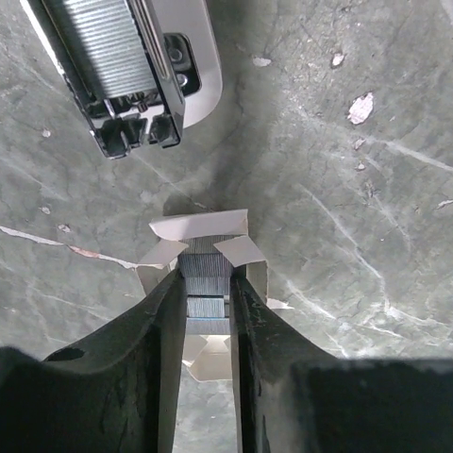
The Euclidean distance from the gripper fingertips to the ribbed silver strip at <104, 25> is 10.0 cm.
